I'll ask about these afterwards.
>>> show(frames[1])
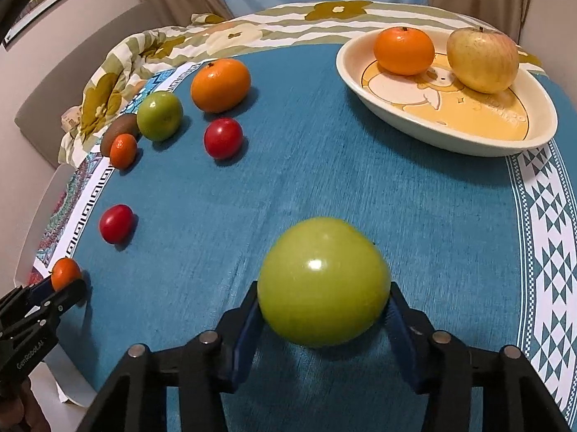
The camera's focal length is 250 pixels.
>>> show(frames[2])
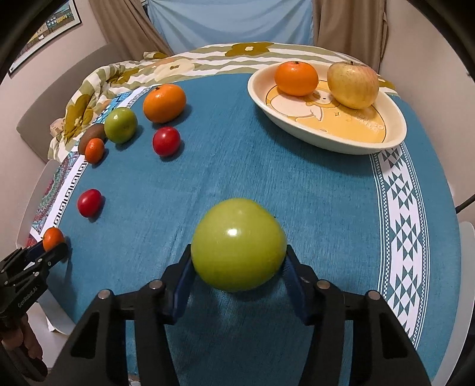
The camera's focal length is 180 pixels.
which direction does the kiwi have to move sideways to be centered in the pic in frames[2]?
right
